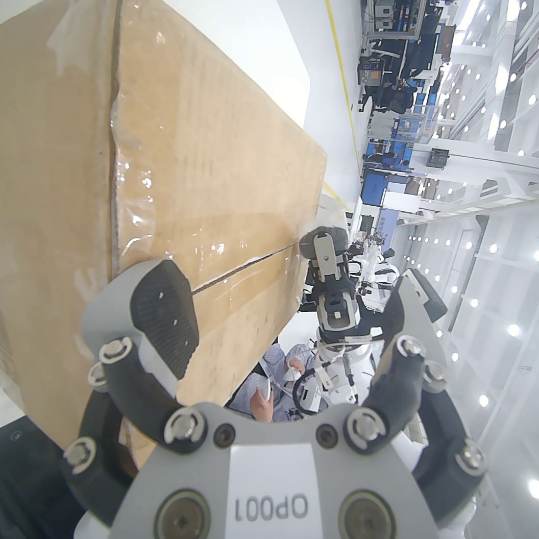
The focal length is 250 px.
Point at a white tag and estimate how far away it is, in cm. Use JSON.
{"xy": [274, 500], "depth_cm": 4.8}
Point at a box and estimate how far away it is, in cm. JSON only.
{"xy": [122, 143], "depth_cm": 7.5}
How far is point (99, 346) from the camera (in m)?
0.08
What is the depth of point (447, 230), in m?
7.62
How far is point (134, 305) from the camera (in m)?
0.08
